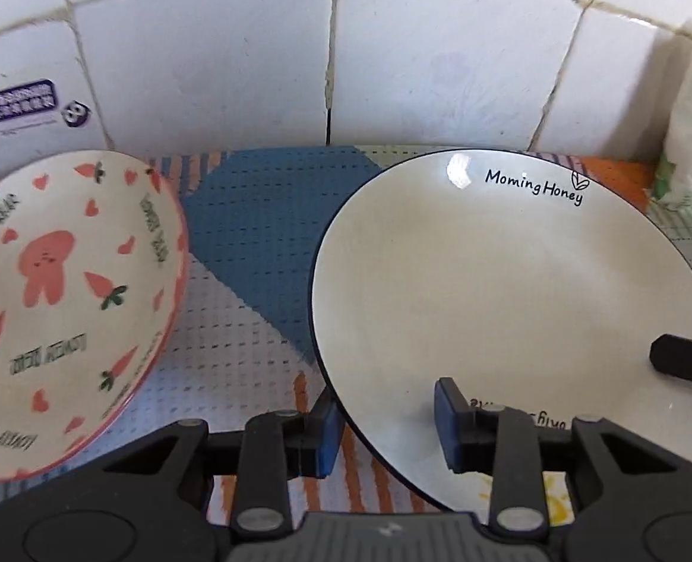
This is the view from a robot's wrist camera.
### Which is the more faraway one, the spot at (384, 292) or the white tiled wall @ (382, 40)?
The white tiled wall @ (382, 40)

### Looking at this photo, what's the depth of the pink carrot-and-bunny plate @ (44, 302) (centimeters)? Roughly is fine.
22 centimeters

### Depth of the spot at (438, 116) from the viewer (centimeters)? Roughly is fine.
26 centimeters

